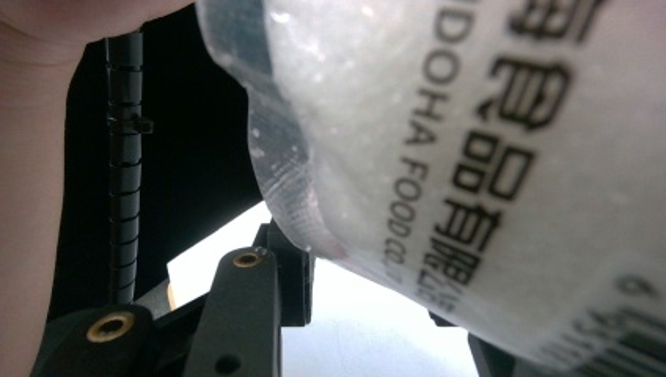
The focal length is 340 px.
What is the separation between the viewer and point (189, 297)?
34.1 cm

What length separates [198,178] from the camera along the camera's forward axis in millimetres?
666

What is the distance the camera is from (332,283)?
0.291 meters

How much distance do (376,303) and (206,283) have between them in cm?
18.1

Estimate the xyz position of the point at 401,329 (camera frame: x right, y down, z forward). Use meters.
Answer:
(0.049, 0.100, 0.241)

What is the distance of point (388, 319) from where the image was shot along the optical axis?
24.9cm

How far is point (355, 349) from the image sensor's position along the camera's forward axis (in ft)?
0.792

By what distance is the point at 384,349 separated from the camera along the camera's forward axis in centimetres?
23.4

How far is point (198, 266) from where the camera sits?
0.369 m

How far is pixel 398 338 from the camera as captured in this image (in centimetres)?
23.6

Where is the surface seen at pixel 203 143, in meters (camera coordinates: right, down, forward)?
(-0.245, -0.084, 0.647)

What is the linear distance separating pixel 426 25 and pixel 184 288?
374 mm

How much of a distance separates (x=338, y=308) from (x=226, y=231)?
7.14 inches

